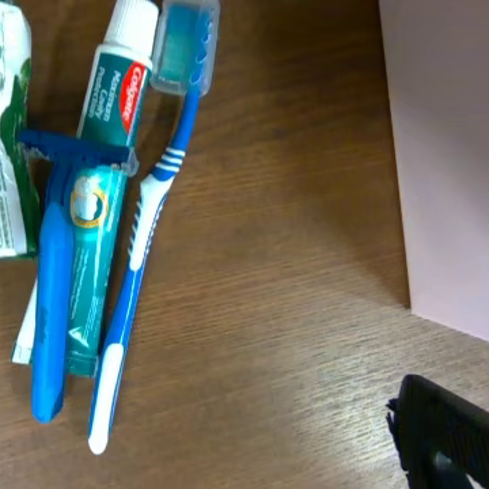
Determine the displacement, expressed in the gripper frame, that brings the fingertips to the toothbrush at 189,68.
right 2 millimeters, up 59 millimeters, forward 109 millimeters
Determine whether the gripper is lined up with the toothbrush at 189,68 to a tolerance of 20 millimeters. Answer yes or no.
no
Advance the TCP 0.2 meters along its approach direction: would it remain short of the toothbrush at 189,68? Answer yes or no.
no
